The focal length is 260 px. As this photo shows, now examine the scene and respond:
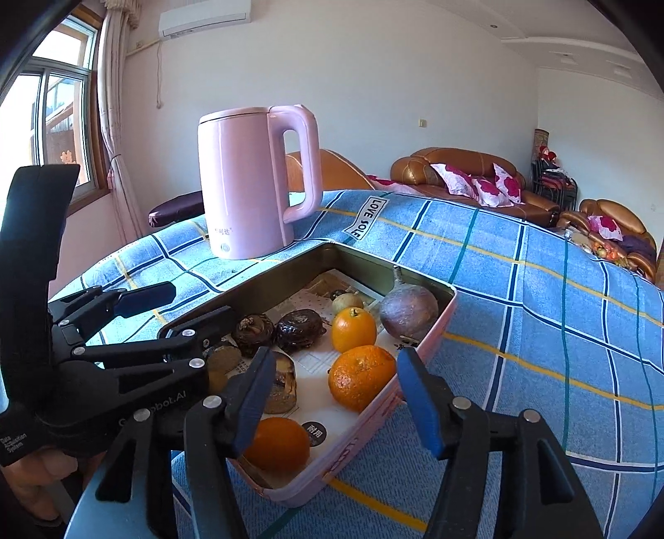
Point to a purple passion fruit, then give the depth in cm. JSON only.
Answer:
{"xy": [409, 309], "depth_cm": 18.6}

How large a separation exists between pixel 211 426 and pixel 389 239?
0.328 meters

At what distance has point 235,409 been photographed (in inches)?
2.78

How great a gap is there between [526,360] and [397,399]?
0.135 m

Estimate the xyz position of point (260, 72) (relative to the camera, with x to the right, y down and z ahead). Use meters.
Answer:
(-0.624, -1.782, 1.505)

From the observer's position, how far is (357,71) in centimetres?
172.8

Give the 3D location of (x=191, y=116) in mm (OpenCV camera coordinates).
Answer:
(-1179, -1393, 1501)

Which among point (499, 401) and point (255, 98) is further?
point (255, 98)

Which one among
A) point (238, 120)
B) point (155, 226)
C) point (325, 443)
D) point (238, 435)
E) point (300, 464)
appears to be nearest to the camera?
point (238, 435)

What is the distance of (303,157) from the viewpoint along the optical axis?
30.3 centimetres

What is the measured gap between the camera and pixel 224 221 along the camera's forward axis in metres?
0.327

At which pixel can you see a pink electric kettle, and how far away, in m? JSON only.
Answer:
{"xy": [253, 178], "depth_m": 0.308}

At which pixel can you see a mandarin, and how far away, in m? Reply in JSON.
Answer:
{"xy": [361, 377], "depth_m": 0.143}

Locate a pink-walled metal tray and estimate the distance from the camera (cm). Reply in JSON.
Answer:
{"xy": [432, 332], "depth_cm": 15.7}

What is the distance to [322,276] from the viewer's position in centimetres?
28.7

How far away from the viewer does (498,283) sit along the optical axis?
0.264 metres

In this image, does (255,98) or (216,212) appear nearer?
(216,212)

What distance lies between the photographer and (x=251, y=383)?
8.7cm

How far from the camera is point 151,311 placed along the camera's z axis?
0.773ft

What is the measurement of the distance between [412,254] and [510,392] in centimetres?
22.0

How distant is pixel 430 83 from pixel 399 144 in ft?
2.836
